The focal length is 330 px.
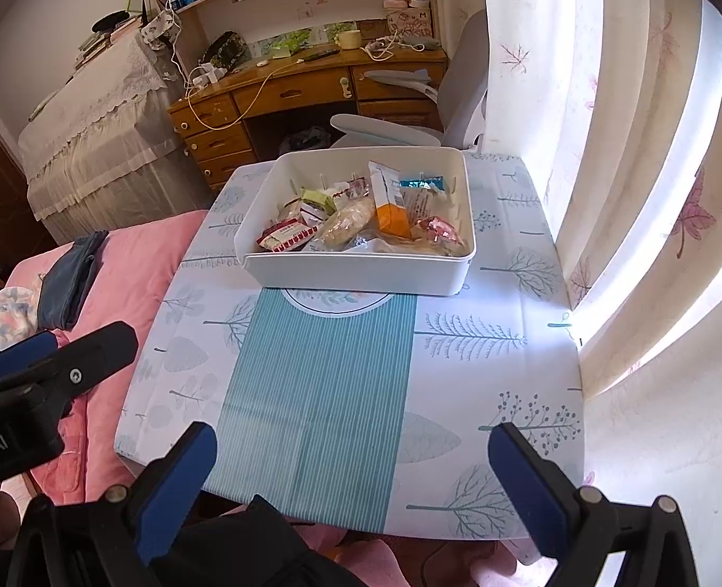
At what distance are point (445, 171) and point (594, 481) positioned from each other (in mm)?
514

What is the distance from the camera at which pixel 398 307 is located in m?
0.431

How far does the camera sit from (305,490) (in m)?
0.312

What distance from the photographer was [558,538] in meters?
0.055

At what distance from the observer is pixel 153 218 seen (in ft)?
5.033

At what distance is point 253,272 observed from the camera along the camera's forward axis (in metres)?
0.439

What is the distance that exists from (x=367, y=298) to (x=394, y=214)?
119 mm

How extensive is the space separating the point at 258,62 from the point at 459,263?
146.1 centimetres

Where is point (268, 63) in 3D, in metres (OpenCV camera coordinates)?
(-0.405, -1.066, 1.165)

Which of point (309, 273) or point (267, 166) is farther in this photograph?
point (267, 166)

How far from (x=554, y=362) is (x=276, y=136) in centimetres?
162.9

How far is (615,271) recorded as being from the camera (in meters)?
0.276

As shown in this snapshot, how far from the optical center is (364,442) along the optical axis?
0.337m

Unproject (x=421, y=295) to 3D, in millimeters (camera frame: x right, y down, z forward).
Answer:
(82, 1, 437)

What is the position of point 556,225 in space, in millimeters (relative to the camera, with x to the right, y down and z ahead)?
(313, -118, 448)

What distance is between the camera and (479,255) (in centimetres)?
46.3

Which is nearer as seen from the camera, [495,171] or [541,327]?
[541,327]

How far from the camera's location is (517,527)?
254mm

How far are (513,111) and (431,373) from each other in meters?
0.507

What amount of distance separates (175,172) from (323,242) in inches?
56.35

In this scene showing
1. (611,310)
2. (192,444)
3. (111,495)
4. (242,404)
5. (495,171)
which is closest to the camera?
(111,495)

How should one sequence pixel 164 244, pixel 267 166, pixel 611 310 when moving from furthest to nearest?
pixel 164 244 → pixel 267 166 → pixel 611 310

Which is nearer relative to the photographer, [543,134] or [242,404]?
[242,404]
